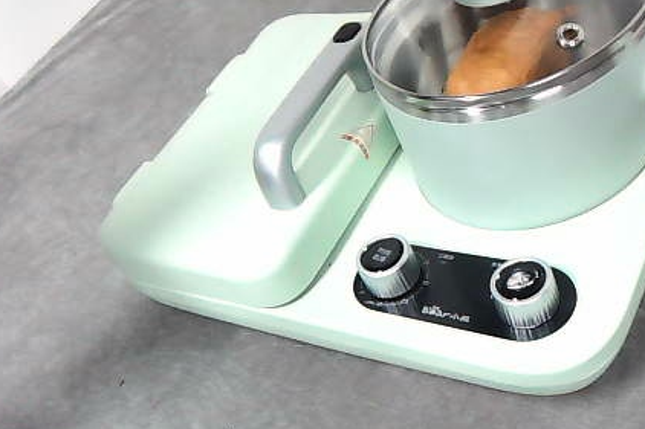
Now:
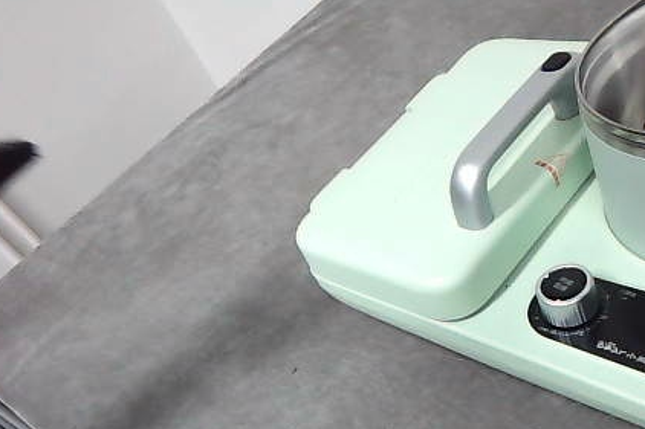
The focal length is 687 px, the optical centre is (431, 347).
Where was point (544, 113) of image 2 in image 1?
[343, 86]
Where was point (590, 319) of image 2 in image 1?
[413, 287]
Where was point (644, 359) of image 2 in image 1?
[466, 318]
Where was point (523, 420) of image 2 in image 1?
[366, 396]
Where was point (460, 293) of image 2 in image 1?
[281, 277]
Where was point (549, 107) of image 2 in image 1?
[347, 79]
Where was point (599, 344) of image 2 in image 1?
[424, 309]
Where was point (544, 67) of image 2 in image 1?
[336, 39]
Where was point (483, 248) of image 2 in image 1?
[298, 227]
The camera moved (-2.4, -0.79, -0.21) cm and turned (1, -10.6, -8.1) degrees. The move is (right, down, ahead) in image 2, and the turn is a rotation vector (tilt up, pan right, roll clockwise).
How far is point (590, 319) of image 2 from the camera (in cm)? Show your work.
Same point in image 1: (413, 287)
Lens distortion: small
With the camera's turn undone = (413, 287) rotated by (-1, 10.6, 8.1) degrees = (548, 305)
Shift in x = 548 − 590 = -42 px
Pixels from centre = 548 − 431 = 117 px
Depth = (focal length × move right − pixels from centre × move ahead) / shift = (687 × (-2.4) − 117 × (-0.21)) / (-42) = (-1648.8 − (-24.57)) / (-42) = -1624.23 / (-42) = 38.7 cm
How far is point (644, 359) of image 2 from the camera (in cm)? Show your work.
Same point in image 1: (466, 318)
Lens distortion: small
With the camera's turn undone = (466, 318) rotated by (-1, 10.6, 8.1) degrees = (599, 344)
Shift in x = 599 − 644 = -45 px
Pixels from centre = 599 − 431 = 168 px
Depth = (focal length × move right − pixels from centre × move ahead) / shift = (687 × (-2.4) − 168 × (-0.21)) / (-45) = (-1648.8 − (-35.28)) / (-45) = -1613.52 / (-45) = 35.9 cm
